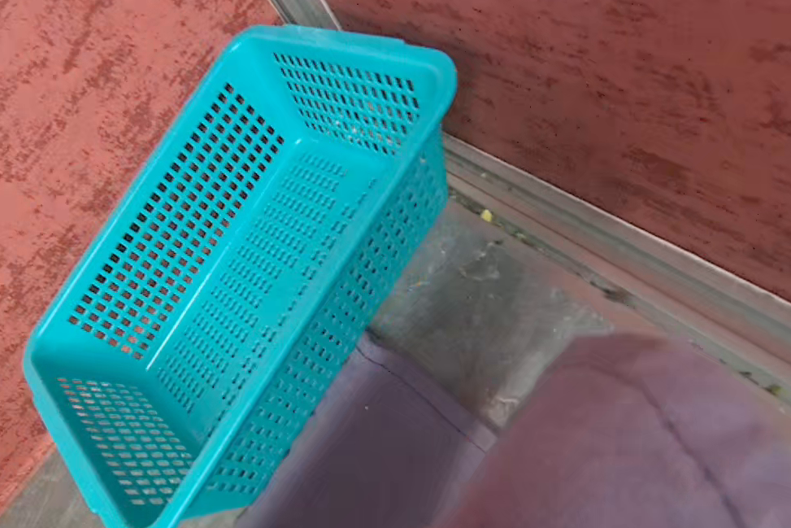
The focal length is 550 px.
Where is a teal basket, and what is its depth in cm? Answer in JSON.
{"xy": [196, 333], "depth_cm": 52.4}
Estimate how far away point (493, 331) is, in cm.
36.9
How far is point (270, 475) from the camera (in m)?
0.407
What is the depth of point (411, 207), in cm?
38.6
